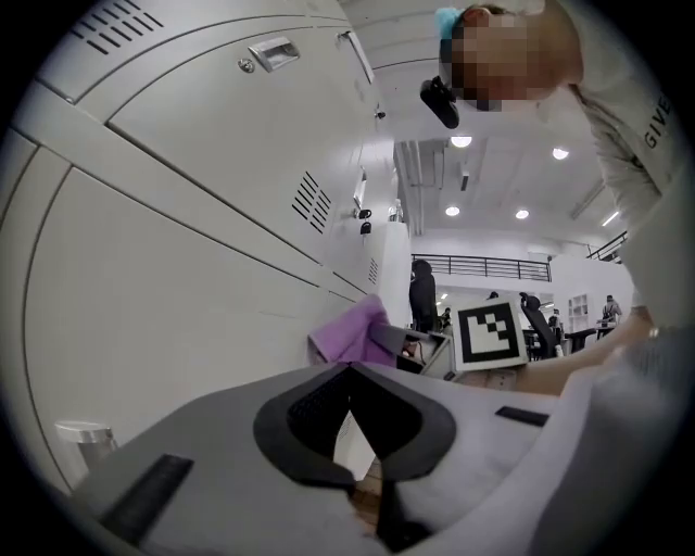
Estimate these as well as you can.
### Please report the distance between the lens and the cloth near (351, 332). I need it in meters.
In this image, the depth of the cloth near (351, 332) is roughly 0.222 m.

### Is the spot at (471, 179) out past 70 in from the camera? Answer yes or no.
Yes

